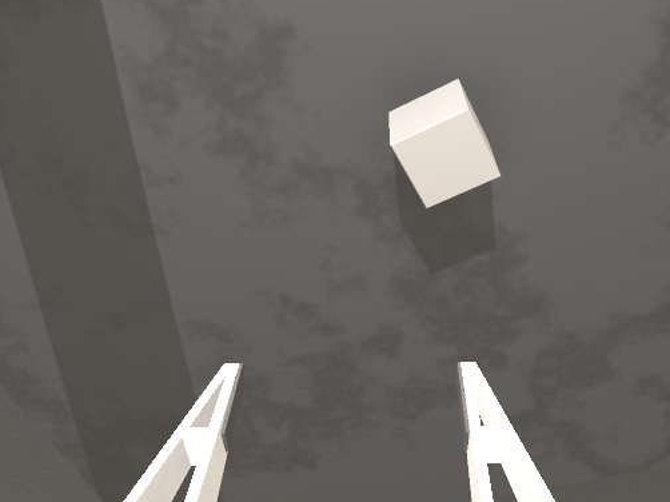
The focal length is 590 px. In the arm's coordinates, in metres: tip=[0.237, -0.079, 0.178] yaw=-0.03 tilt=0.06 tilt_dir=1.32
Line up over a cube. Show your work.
Cube: pixel (442, 144)
Going straight down, the gripper lands at: (368, 71)
Offset right in the picture ≈ 0.040 m
Offset up in the picture ≈ -0.025 m
Picture right, in the arm's axes = (cos(yaw), sin(yaw)) = (cos(-0.03), sin(-0.03)) = (1.000, -0.030)
Picture up, in the arm's axes = (-sin(yaw), cos(yaw)) = (0.030, 1.000)
Move = offset right × picture right + offset up × picture up = 0.040 × (1.000, -0.030) + (-0.025) × (0.030, 1.000) = (0.039, -0.026) m
New position = tip + move = (0.237, -0.079) + (0.039, -0.026) = (0.276, -0.105) m
Length of the move = √(0.039² + (-0.026)²) = 0.047 m
Lined up before the move (within 0.02 m)? 0.047 ≥ 0.02, so no
